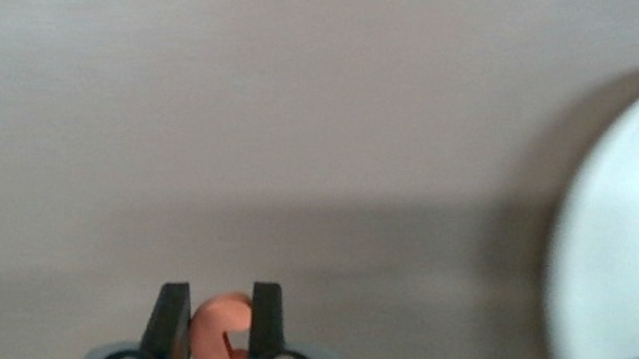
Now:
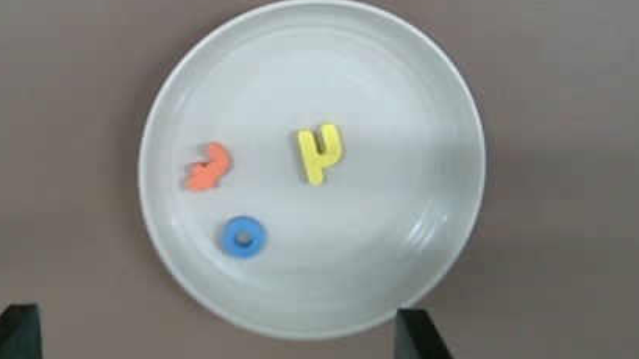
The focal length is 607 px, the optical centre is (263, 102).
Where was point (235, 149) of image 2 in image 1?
out of view
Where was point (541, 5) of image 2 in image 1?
out of view
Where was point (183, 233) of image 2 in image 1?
out of view
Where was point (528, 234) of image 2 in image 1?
out of view
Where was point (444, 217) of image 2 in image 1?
out of view
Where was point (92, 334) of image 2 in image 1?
out of view
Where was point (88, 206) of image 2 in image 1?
[450, 355]
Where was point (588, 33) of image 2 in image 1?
out of view
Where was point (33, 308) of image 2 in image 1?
on the gripper
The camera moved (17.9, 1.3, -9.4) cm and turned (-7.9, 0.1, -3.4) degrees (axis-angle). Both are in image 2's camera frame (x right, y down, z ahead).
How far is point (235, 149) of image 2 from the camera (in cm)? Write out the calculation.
Same point in image 1: out of view, so can't triangulate
Depth ~ 35.7 cm
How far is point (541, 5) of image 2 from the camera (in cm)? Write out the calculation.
Same point in image 1: out of view, so can't triangulate
Depth ~ 36.4 cm
